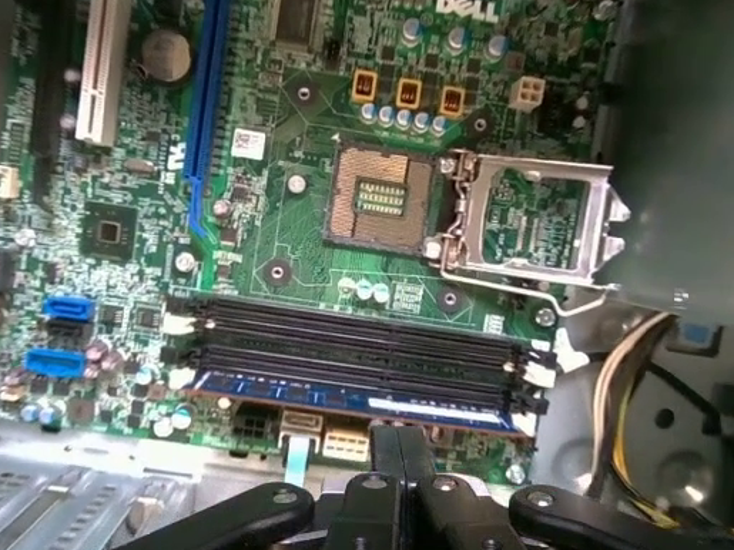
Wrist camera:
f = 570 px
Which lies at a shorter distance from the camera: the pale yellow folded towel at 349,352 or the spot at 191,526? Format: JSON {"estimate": null}
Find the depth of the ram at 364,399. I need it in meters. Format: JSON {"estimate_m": 0.229}
